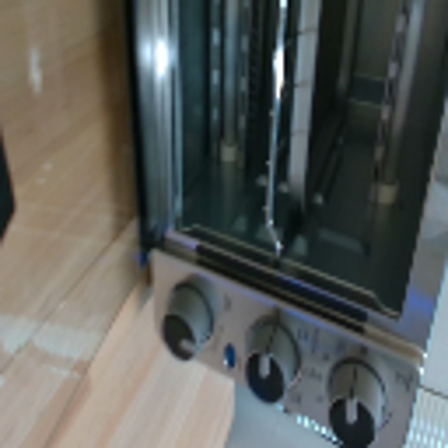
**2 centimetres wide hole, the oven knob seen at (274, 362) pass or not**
no

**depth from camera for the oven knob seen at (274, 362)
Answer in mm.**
290 millimetres

